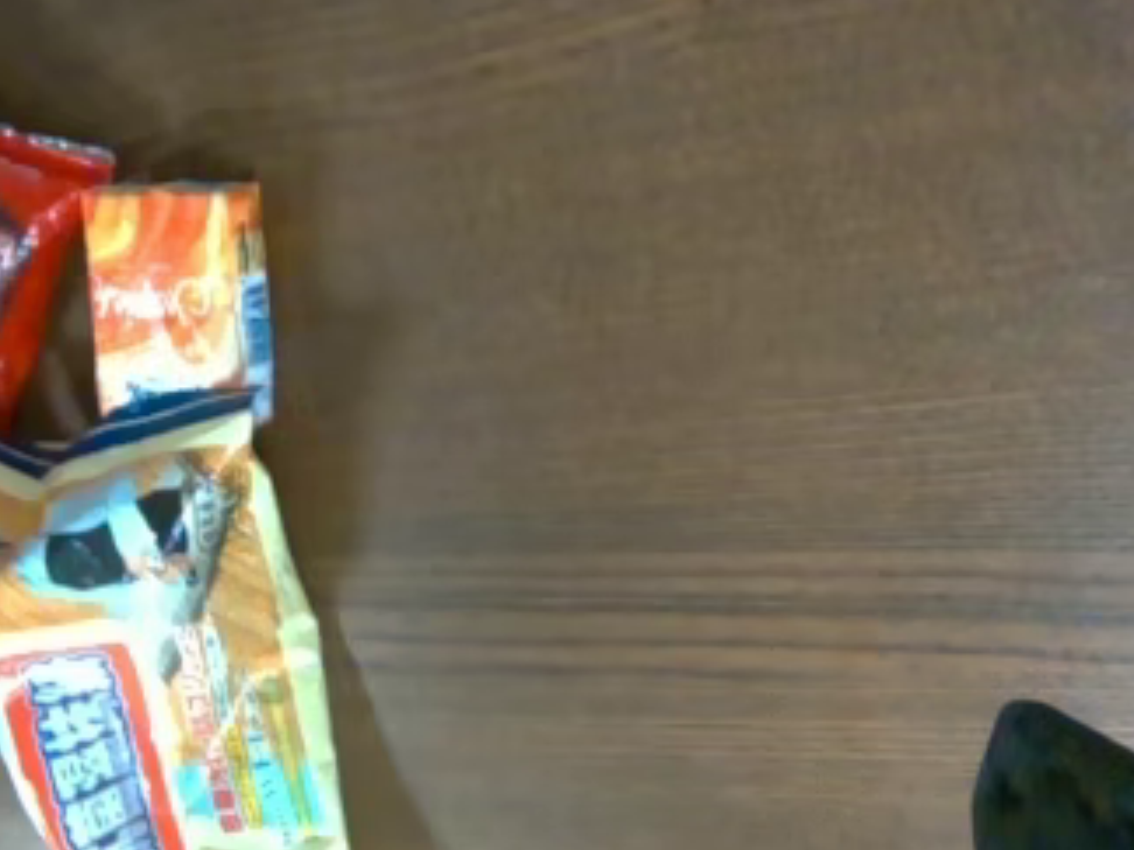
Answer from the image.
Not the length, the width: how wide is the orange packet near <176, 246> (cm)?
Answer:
5.3 cm wide.
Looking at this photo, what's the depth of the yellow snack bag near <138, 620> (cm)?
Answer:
The yellow snack bag near <138, 620> sits about 33.8 cm away.
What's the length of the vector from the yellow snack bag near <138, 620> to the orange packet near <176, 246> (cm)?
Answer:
Just about 11.2 cm.
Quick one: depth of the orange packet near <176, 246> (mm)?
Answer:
Roughly 334 mm.
